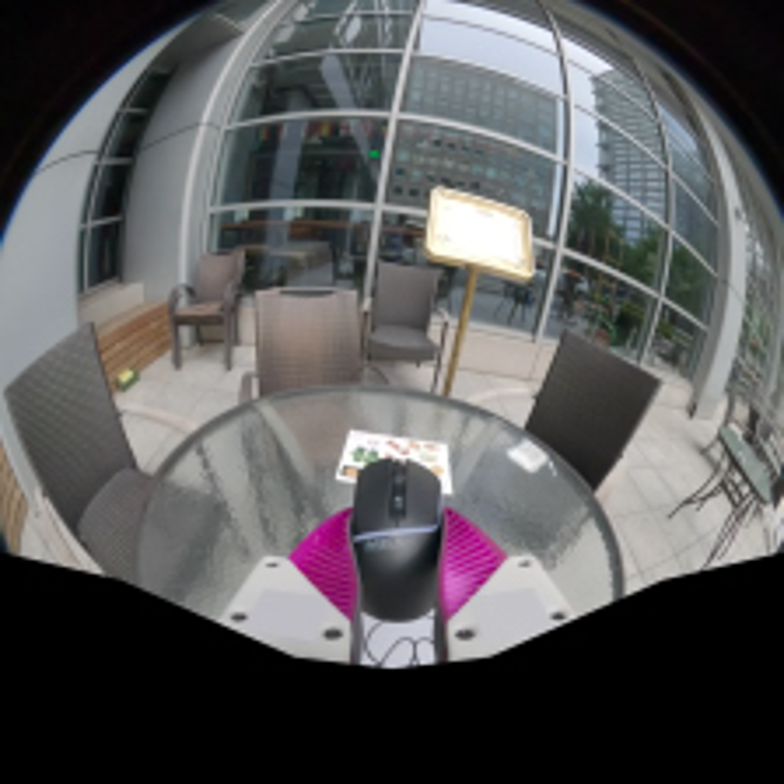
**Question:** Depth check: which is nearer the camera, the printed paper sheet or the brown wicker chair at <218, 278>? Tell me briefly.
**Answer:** The printed paper sheet.

